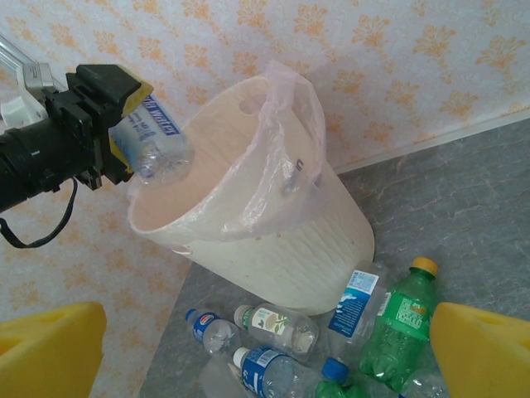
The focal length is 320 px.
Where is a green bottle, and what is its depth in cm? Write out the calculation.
Pixel: (391, 352)
Opposite edges: (379, 381), (432, 261)
Span in the image = sqrt((432 - 379)**2 + (381 - 261)**2) = 131 px
Real span ~ 15.7 cm
Depth = focal length * real span / span in the image = 320 * 15.7 / 131 = 38.4 cm
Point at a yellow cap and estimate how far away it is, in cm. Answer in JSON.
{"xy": [422, 263], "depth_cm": 41.1}
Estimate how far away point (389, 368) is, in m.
0.358
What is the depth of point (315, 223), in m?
0.403
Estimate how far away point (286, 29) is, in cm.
52.1
